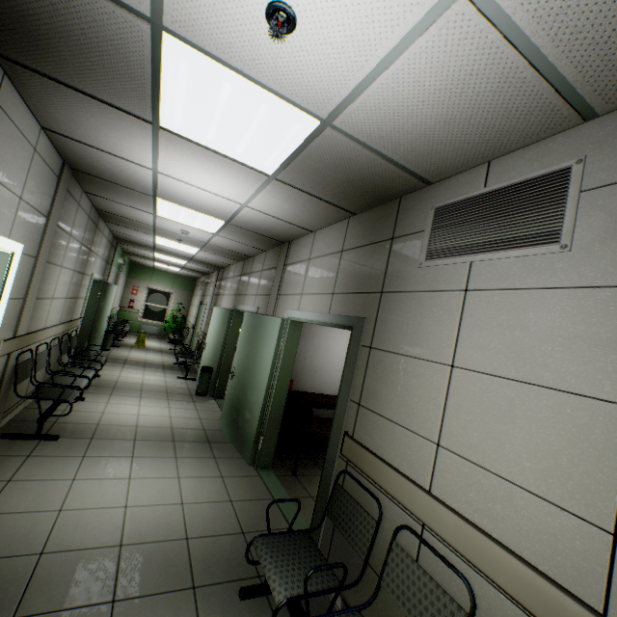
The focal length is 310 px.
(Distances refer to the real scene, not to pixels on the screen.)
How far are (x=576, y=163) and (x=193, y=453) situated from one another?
478cm

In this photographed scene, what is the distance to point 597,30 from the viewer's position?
3.77 feet

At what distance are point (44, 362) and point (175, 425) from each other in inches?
83.2

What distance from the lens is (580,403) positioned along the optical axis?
1.34m

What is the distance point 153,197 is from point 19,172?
1.60 m

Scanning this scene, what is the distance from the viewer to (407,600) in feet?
5.52

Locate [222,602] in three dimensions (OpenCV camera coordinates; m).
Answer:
(-0.60, 2.04, 2.15)

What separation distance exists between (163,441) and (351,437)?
10.3 ft

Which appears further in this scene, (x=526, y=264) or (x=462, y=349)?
(x=462, y=349)

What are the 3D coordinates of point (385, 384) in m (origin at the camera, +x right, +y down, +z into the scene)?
(0.60, 0.59, 2.40)

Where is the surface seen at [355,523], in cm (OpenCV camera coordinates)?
(33, 150, 216)

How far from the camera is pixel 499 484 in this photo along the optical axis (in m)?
1.54

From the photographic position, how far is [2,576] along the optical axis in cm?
199

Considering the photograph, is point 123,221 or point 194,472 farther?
point 123,221

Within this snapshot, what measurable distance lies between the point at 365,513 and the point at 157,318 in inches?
602

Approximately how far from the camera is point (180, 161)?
2.97 metres

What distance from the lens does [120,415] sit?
4914mm

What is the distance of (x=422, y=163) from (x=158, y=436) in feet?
15.6

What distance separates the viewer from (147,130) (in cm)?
255

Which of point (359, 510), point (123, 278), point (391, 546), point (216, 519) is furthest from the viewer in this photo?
point (123, 278)

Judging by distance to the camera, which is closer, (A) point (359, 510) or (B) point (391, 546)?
(B) point (391, 546)

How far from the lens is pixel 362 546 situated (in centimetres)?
205

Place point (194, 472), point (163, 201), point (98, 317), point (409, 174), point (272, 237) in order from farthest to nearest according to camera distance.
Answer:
point (98, 317) > point (272, 237) > point (163, 201) > point (194, 472) > point (409, 174)
